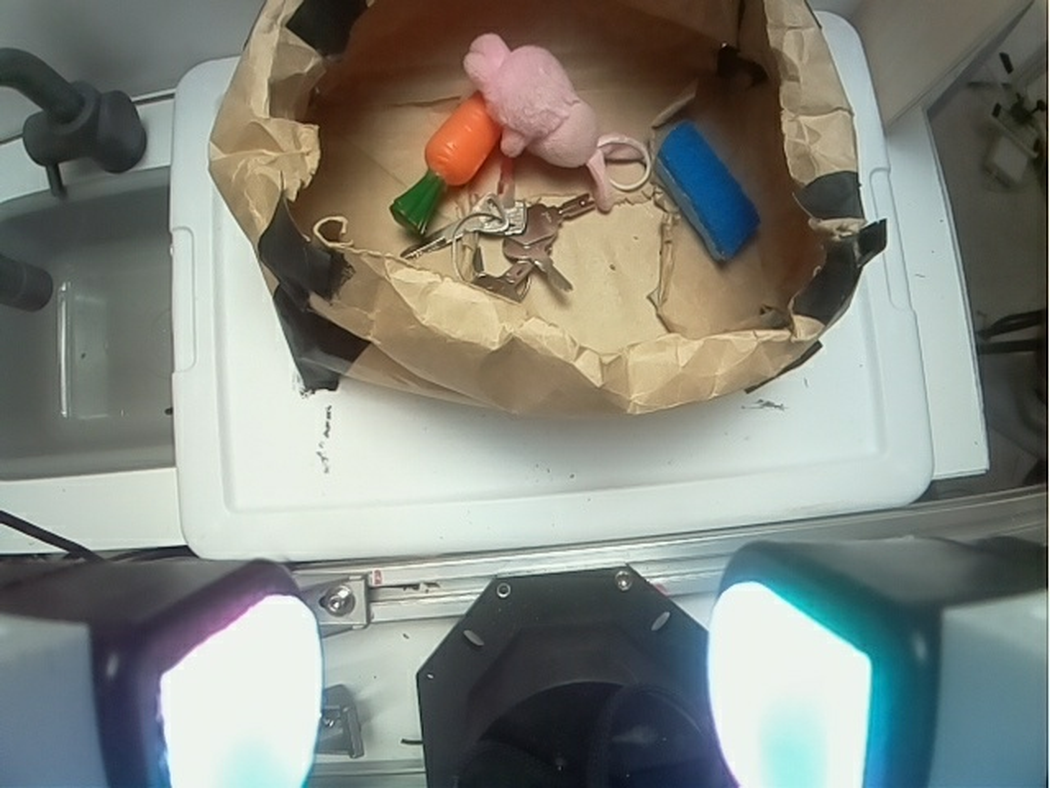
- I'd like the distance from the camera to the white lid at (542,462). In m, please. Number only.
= 0.29
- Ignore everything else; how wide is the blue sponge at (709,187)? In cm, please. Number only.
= 3
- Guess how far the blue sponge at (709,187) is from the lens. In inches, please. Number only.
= 11
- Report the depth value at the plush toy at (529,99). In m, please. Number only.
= 0.26
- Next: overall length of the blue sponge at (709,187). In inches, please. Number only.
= 3
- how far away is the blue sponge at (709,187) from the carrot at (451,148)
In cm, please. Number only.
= 13
